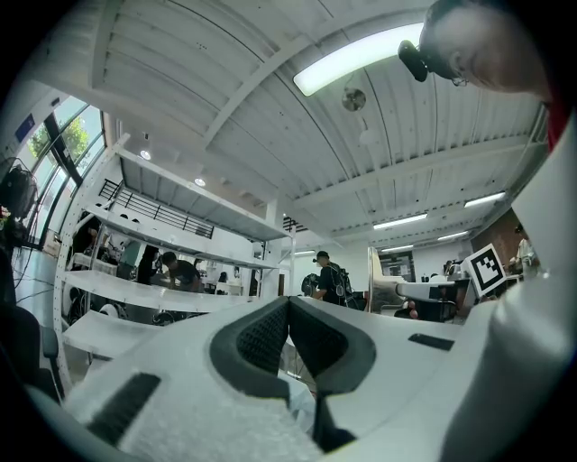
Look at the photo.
What's the camera's distance to pixel [336, 269]?
Roughly 189cm.
What's the distance from my viewpoint to the standing person @ [329, 281]?
179cm or so.
Tell me the distance from the camera to pixel [260, 169].
208cm.
camera to pixel [293, 116] distance pls
128cm.
From the camera, how far is pixel [211, 209]?
About 125cm.
what is distance of pixel [361, 281] to the camera
Close to 435cm.
how far away is pixel [337, 227] from the camera in this shot
I'd say 407cm.
